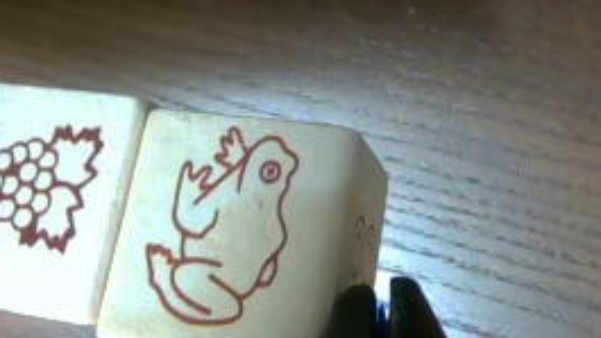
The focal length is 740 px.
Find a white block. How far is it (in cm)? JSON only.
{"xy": [257, 198], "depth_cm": 9.3}
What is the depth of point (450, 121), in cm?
17.1
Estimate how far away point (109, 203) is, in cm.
9.5
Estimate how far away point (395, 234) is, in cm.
17.8
